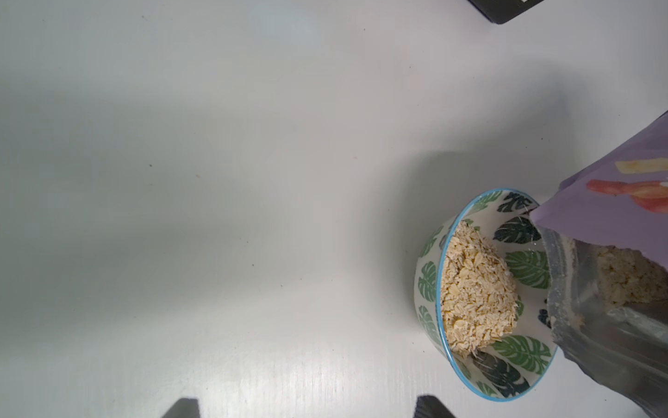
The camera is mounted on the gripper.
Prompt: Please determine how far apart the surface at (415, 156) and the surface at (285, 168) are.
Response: 10.4 cm

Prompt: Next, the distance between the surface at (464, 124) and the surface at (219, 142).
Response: 20.0 cm

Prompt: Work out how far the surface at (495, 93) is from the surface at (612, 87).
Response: 21.7 cm

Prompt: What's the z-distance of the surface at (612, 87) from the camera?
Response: 40.6 cm

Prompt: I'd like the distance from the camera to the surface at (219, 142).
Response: 17.1 cm

